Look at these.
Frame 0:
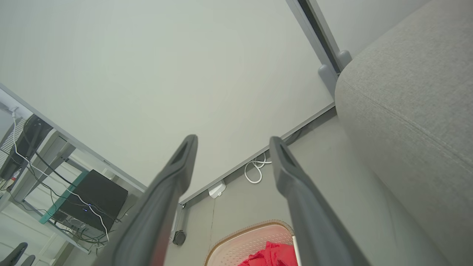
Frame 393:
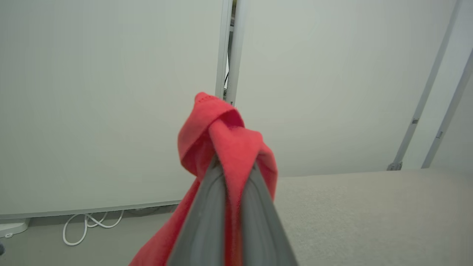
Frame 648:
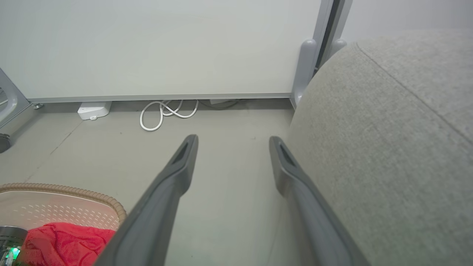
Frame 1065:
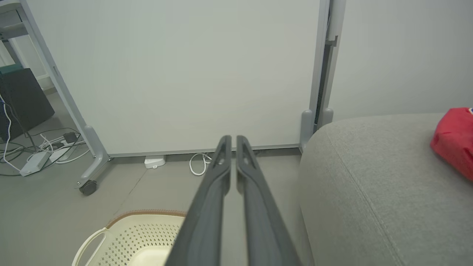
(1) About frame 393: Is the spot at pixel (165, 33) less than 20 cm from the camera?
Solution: no
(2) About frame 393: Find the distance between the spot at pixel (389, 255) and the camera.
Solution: 26.8 cm
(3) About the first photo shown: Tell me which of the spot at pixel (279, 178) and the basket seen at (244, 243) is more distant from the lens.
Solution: the basket seen at (244, 243)
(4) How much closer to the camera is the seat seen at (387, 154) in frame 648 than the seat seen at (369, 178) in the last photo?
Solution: 15.0 cm
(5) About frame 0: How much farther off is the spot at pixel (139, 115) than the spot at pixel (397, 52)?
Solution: 43.8 cm
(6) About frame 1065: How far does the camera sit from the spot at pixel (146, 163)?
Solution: 86.6 cm
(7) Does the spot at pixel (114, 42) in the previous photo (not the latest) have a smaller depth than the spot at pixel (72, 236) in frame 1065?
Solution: yes
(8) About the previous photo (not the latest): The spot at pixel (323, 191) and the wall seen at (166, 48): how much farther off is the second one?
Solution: 31.1 cm
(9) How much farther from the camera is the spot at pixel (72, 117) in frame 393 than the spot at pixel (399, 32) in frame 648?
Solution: 35.1 cm
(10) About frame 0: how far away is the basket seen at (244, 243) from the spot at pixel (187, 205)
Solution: 63.3 cm
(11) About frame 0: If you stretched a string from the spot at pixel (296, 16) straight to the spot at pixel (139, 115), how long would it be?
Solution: 66.8 cm
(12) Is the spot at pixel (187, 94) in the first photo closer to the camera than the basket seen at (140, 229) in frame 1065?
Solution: no
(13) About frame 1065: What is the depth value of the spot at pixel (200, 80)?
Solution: 66.5 cm
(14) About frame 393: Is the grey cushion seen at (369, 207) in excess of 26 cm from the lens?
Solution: yes
